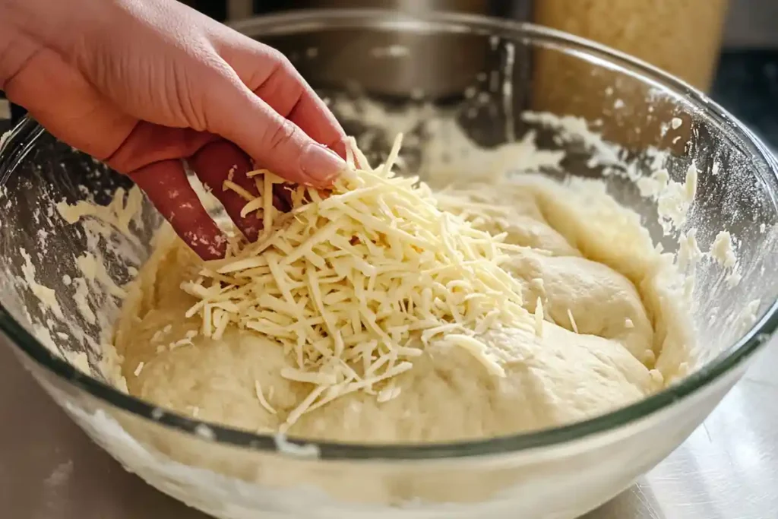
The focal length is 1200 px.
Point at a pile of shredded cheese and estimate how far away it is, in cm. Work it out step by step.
Position in the image: (359, 282)
Opposite edges: (185, 285), (515, 282)
Size in the image = √((515 − 185)² + (285 − 282)²) = 330 px
Actual size ≈ 12.8 cm
Distance = focal length × actual size ÷ size in the image = 1200 × 12.8 ÷ 330 = 46.5 cm
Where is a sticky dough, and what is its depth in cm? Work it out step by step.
Position in the image: (442, 382)
Opposite edges: (123, 375), (668, 304)
Size in the image = √((668 − 123)² + (375 − 304)²) = 550 px
Actual size ≈ 21.5 cm
Distance = focal length × actual size ÷ size in the image = 1200 × 21.5 ÷ 550 = 46.9 cm
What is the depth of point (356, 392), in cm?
44.6
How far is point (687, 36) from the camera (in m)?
0.64
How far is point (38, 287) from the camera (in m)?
0.47
